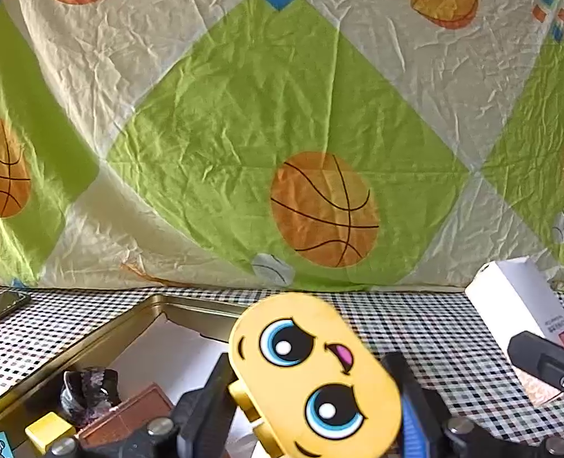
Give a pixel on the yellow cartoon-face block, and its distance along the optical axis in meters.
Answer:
(317, 386), 0.088 meters

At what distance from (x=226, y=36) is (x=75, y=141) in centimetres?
25.8

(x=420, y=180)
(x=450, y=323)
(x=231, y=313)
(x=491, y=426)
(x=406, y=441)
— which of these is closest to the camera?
(x=406, y=441)

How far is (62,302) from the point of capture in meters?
0.426

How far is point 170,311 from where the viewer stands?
1.149 ft

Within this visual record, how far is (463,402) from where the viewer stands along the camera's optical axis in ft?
0.802

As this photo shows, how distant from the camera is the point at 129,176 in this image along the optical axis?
0.441 metres

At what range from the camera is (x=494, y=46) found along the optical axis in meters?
0.442

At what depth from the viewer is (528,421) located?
20.3 cm

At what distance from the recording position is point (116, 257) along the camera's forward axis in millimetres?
466

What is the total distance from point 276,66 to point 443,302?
42.5 centimetres

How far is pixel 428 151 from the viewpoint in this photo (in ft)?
1.515

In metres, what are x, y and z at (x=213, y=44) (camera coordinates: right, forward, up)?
(-0.096, 0.407, 0.251)

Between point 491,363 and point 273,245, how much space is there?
31.9 cm

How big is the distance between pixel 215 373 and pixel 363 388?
0.148 feet

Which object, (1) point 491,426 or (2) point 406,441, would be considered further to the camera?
(1) point 491,426

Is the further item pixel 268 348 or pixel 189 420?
pixel 268 348

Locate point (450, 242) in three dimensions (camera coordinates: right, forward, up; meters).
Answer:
(0.264, 0.490, -0.016)
